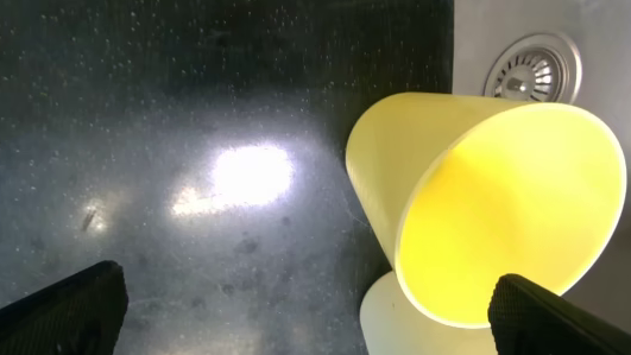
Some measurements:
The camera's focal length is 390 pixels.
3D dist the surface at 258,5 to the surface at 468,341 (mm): 169
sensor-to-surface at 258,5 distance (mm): 165
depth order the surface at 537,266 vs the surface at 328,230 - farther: surface at 328,230
